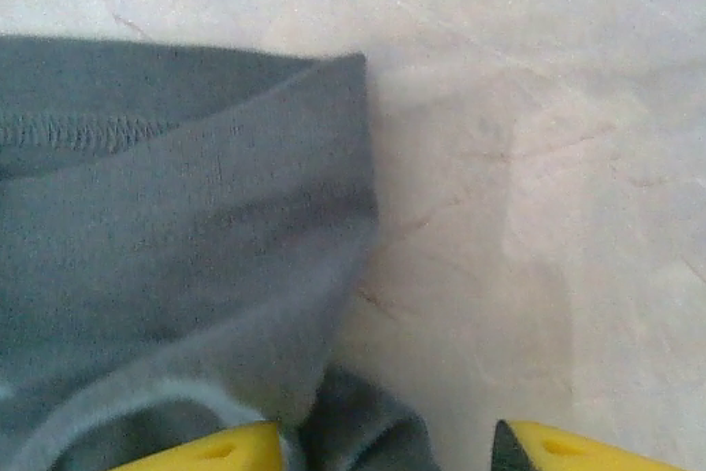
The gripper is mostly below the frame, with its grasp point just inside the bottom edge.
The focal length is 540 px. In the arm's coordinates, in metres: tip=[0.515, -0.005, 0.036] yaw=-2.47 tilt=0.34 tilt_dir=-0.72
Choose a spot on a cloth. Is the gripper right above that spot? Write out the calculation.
Cloth: pixel (162, 207)
Where the gripper would land: (389, 438)
Error right in the image ≈ -0.041 m
Error up in the image ≈ 0.042 m
Image right, in the arm's axes = (cos(yaw), sin(yaw)) = (cos(-2.47), sin(-2.47)) = (-0.783, -0.622)
Image up, in the arm's axes = (-sin(yaw), cos(yaw)) = (0.622, -0.783)
Move = error right × image right + error up × image up = -0.041 × (-0.783, -0.622) + 0.042 × (0.622, -0.783) = (0.058, -0.007) m
Target = tip + move = (0.515, -0.005) + (0.058, -0.007) = (0.573, -0.012) m
Distance to move = √(0.058² + (-0.007)²) = 0.058 m
Lined up (within 0.02 m)? 0.058 ≥ 0.02, so no
